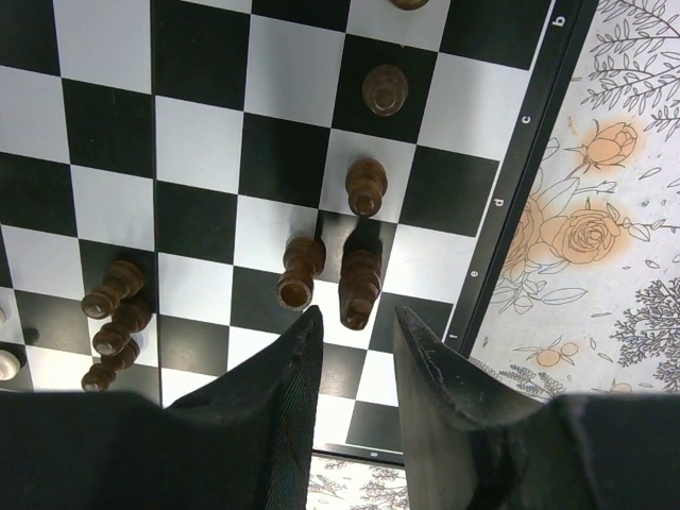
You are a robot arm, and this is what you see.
(1) The point at column 174, row 36 is how far from the camera?
A: 105 mm
B: 156 mm
Solution: B
(2) The checkered board located at column 198, row 128 is how far from the camera?
A: 169 mm
B: 47 mm
C: 321 mm
D: 89 mm
Solution: A
(3) The point at column 600, row 238 is how far from the camera?
A: 409 mm
B: 194 mm
Solution: B
(4) The point at column 540, row 324 is how far from the camera?
A: 116 mm
B: 62 mm
C: 215 mm
D: 34 mm
Solution: C
(5) The point at column 204, row 283 is how far from the camera?
A: 198 mm
B: 106 mm
Solution: A
(6) The point at column 112, row 208 is how far from the camera?
A: 186 mm
B: 88 mm
C: 832 mm
D: 393 mm
Solution: A
